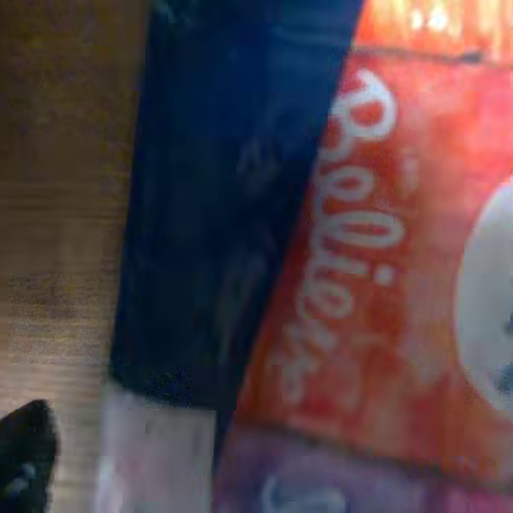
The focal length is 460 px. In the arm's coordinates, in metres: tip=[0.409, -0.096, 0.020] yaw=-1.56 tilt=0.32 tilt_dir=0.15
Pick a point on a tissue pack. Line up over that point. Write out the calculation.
Tissue pack: pixel (425, 257)
Spot straight below the gripper: (277, 425)
Gap right in the picture ~ 0.021 m
Gap up in the picture ~ 0.039 m
Picture right, in the arm's axes = (cos(yaw), sin(yaw)) = (cos(-1.56), sin(-1.56)) = (0.011, -1.000)
Picture up, in the arm's axes = (-sin(yaw), cos(yaw)) = (1.000, 0.011)
Move = gap right * picture right + gap up * picture up = 0.021 * (0.011, -1.000) + 0.039 * (1.000, 0.011) = (0.039, -0.021) m
Goal = tip + move = (0.409, -0.096) + (0.039, -0.021) = (0.448, -0.117) m
Length of the move = sqrt(0.039**2 + (-0.021)**2) = 0.044 m
Lined up before the move (within 0.02 m)? 0.044 >= 0.02, so no
